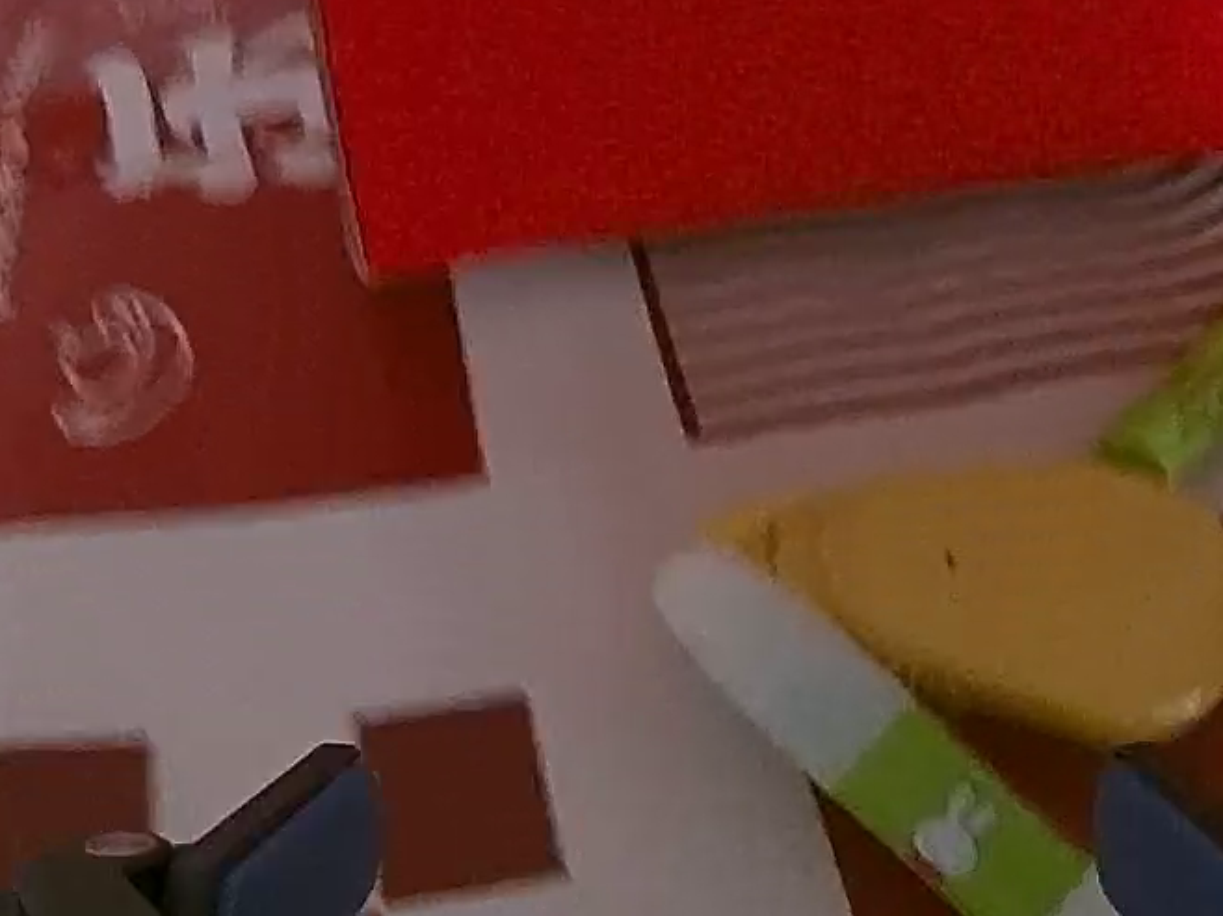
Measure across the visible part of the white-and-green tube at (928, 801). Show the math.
Actual size ≈ 1.8 cm
Edge pixels: (885, 848), (974, 753)
Size in the image = √((974 − 885)² + (848 − 753)²) = 130 px
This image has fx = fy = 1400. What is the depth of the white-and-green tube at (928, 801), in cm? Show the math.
Distance from the camera = focal length × actual size ÷ size in the image = 1400 × 1.8 ÷ 130 = 19.4 cm
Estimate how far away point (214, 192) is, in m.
0.281
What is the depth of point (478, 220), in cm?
24.7
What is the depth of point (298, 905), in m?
0.120
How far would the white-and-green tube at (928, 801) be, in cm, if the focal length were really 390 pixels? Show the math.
Distance from the camera = focal length × actual size ÷ size in the image = 390 × 1.8 ÷ 130 = 5.4 cm
